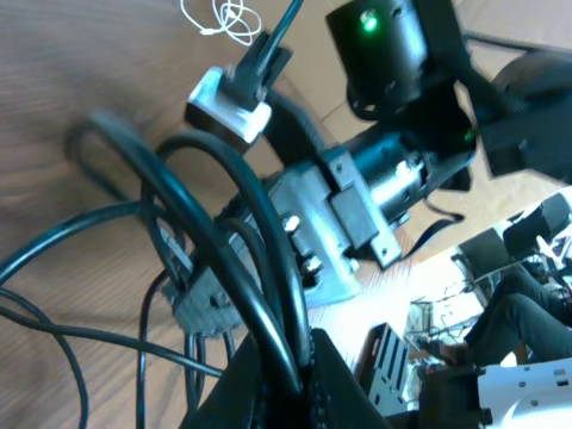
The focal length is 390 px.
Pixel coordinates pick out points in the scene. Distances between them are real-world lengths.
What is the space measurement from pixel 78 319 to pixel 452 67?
31.5 cm

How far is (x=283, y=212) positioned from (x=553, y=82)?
0.479ft

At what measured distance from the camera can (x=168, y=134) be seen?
19.53 inches

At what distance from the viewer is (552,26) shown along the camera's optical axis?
0.672 m

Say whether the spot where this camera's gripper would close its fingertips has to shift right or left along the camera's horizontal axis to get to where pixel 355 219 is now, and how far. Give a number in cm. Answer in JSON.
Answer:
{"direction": "right", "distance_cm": 3.0}

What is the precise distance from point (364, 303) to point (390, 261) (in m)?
0.462

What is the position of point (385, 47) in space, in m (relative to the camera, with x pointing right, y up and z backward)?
(0.052, 0.088, -0.202)

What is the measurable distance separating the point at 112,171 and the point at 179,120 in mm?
153

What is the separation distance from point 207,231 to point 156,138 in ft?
1.432

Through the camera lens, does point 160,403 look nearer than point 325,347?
No

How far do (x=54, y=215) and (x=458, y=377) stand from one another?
395mm

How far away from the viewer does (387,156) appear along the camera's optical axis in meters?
0.210

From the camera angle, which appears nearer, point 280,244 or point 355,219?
point 280,244

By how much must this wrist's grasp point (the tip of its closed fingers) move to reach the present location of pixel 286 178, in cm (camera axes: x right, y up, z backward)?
(0.0, 4.8, -6.1)

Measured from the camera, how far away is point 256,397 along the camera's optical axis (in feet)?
0.216

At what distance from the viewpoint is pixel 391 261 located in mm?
179

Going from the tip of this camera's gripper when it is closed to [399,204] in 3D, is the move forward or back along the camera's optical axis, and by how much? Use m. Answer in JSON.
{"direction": "forward", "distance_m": 0.119}

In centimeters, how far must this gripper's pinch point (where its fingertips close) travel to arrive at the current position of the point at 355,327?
49.9

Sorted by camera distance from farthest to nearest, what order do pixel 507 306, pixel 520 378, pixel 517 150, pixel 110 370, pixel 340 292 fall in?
pixel 507 306 > pixel 520 378 > pixel 110 370 > pixel 517 150 > pixel 340 292

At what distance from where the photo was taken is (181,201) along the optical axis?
0.077 meters

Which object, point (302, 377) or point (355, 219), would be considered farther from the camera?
point (355, 219)

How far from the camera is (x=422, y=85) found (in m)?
0.212

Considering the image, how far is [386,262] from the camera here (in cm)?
17.7

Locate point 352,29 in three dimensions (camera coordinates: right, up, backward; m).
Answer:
(0.035, 0.098, -0.204)

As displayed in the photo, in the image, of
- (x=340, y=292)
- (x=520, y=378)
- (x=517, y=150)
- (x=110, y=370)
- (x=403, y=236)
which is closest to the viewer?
(x=340, y=292)

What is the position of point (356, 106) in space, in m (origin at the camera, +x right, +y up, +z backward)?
(0.043, 0.065, -0.233)

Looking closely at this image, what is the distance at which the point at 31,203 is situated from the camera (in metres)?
0.325
